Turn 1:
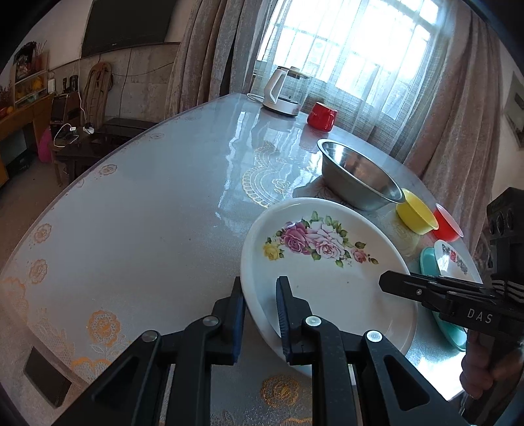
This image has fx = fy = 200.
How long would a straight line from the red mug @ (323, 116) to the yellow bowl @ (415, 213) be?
0.434 m
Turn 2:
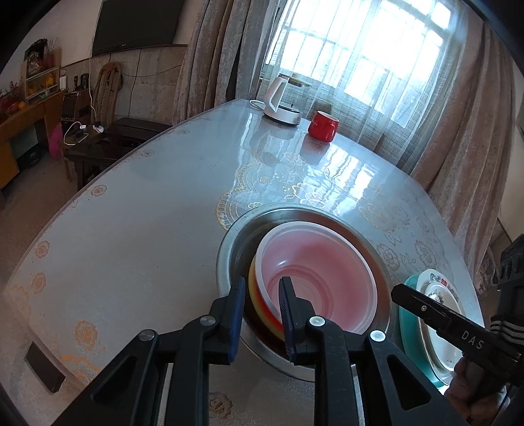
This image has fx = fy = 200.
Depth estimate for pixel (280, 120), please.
0.584 m
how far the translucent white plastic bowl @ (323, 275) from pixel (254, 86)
1.081 m
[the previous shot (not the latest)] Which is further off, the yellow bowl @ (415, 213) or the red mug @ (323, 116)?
The red mug
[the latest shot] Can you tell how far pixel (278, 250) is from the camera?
0.172 m
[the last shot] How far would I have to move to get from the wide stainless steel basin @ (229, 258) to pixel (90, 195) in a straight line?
0.234 m
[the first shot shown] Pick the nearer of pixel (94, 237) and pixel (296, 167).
Pixel (94, 237)
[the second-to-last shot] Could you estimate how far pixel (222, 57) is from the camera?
0.707 m
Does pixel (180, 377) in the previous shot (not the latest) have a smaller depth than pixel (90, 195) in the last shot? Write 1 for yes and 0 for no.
1
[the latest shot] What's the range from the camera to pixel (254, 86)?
0.888 m
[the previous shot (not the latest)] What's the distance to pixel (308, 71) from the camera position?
0.851 m
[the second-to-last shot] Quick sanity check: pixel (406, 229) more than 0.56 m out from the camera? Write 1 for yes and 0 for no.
0
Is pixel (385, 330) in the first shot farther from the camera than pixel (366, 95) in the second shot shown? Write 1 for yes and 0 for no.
0
